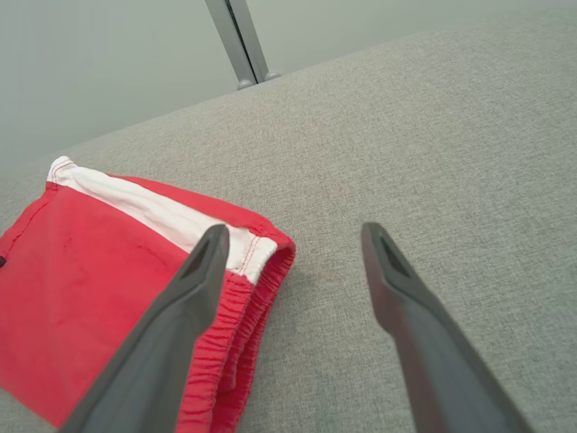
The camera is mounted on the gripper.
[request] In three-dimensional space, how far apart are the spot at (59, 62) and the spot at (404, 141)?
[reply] 777 mm
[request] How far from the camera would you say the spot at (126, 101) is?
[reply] 765 mm
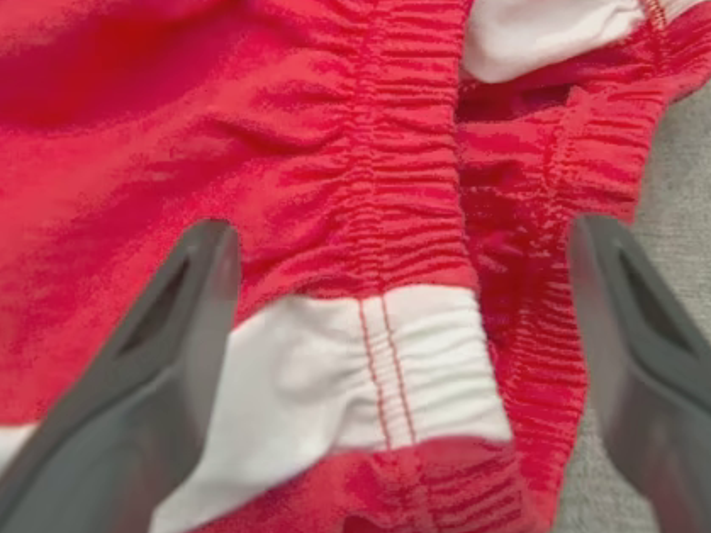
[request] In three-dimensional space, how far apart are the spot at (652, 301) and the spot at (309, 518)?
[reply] 62 mm
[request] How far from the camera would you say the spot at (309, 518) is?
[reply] 128 mm
